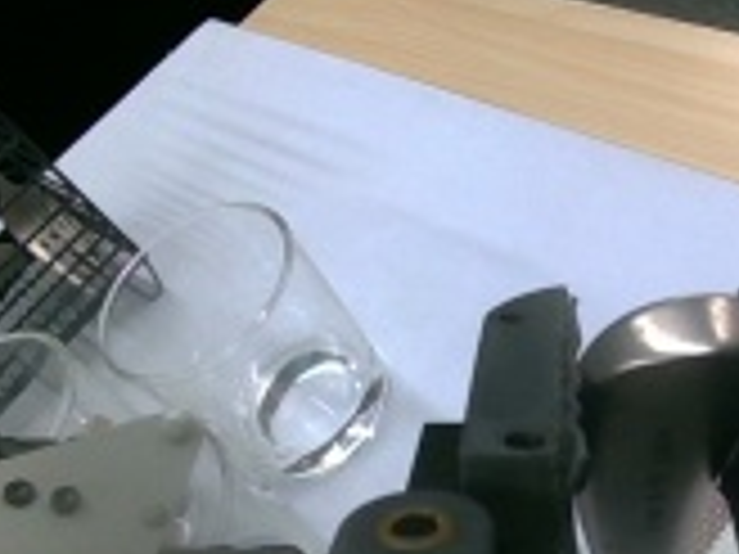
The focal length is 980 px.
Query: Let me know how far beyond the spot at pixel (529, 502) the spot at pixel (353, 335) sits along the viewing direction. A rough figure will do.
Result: approximately 0.29 metres
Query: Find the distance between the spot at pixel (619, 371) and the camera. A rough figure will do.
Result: approximately 0.09 metres
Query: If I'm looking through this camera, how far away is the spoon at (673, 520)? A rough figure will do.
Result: approximately 0.12 metres
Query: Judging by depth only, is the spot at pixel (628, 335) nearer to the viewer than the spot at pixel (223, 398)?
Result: yes
